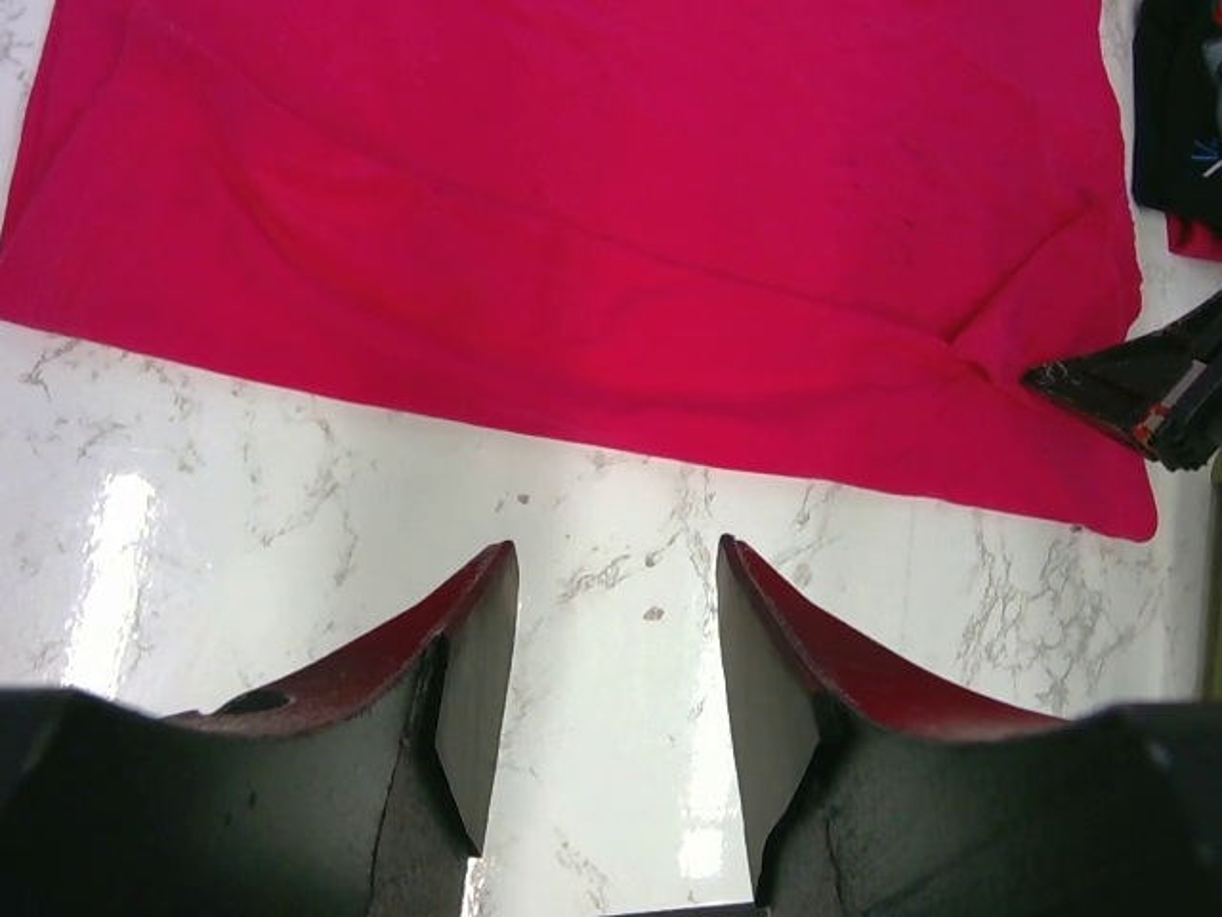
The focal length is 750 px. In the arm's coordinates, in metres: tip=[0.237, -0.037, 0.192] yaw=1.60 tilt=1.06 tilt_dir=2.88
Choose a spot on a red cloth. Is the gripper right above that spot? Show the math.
Red cloth: at (783, 237)
Where the gripper would land: (422, 549)
Error right in the image ≈ 0.190 m
Error up in the image ≈ 0.169 m
Image right, in the arm's axes = (cos(yaw), sin(yaw)) = (cos(1.60), sin(1.60)) = (-0.029, 1.000)
Image up, in the arm's axes = (-sin(yaw), cos(yaw)) = (-1.000, -0.029)
Move = error right × image right + error up × image up = 0.190 × (-0.029, 1.000) + 0.169 × (-1.000, -0.029) = (-0.175, 0.185) m
New position = tip + move = (0.237, -0.037) + (-0.175, 0.185) = (0.062, 0.148) m
Distance to move = √((-0.175)² + 0.185²) = 0.255 m
Lined up (within 0.02 m)? 0.255 ≥ 0.02, so no
